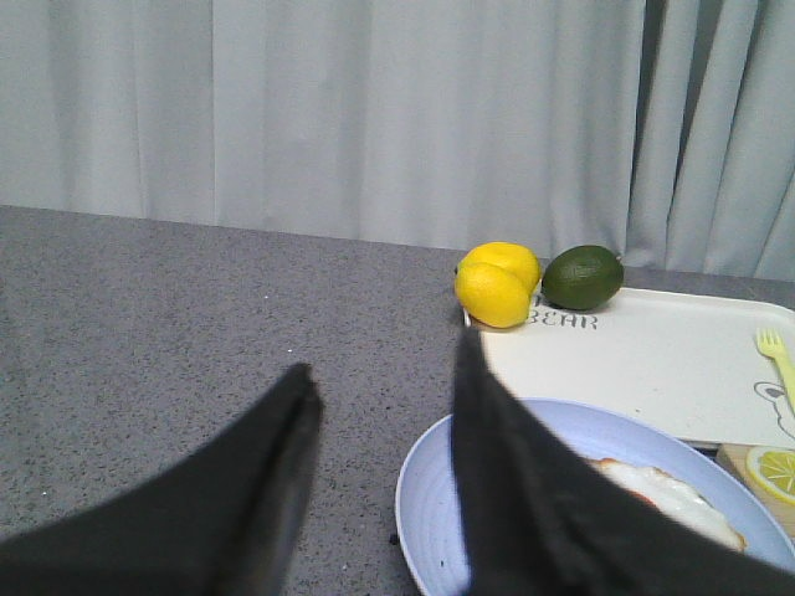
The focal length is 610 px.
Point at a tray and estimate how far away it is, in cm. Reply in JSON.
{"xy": [672, 360], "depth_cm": 58.9}
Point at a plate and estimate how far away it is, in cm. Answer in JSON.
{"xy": [598, 433], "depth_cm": 43.7}
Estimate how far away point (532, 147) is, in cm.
73.6
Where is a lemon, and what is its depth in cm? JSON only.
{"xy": [492, 294], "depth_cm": 57.6}
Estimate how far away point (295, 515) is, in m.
0.096
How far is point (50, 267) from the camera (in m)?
0.638
